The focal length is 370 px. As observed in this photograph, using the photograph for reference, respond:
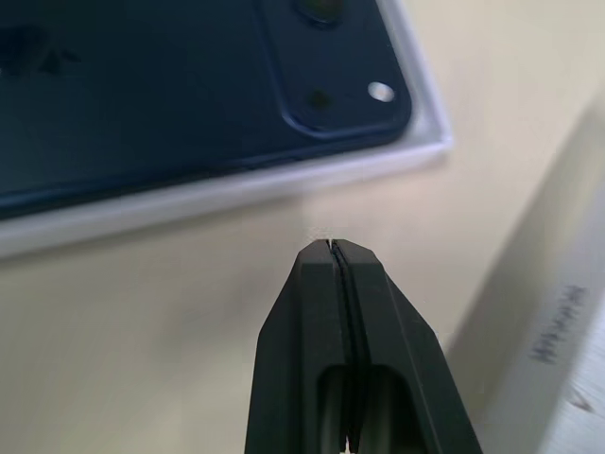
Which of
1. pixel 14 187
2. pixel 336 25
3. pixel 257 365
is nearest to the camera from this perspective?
pixel 257 365

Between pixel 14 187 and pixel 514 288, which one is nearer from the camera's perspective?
pixel 14 187

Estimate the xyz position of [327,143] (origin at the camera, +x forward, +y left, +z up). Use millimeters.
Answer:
(113, -9, 25)

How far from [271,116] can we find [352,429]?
8.4 cm

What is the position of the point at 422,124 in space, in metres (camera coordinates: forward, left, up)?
(0.130, -0.044, 0.036)

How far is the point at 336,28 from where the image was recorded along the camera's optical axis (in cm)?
12.0

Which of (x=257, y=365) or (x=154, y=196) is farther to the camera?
(x=154, y=196)

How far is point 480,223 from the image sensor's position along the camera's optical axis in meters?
0.131

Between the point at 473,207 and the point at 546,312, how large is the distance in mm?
43

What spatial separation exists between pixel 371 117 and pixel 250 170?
43 mm

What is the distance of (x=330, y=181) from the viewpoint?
0.382ft

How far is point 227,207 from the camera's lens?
0.354ft

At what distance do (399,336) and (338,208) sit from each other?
6.0cm

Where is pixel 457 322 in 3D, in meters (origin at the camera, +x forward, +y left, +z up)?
(0.115, -0.049, -0.030)

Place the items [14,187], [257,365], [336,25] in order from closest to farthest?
[257,365]
[14,187]
[336,25]

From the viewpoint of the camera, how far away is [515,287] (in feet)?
0.418

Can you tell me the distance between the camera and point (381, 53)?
0.414 feet

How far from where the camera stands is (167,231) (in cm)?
10.2

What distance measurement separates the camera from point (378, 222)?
122 millimetres

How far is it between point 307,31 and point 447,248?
0.082 meters

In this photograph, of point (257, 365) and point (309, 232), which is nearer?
point (257, 365)

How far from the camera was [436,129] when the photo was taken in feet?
0.430

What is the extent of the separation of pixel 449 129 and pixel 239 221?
0.273ft
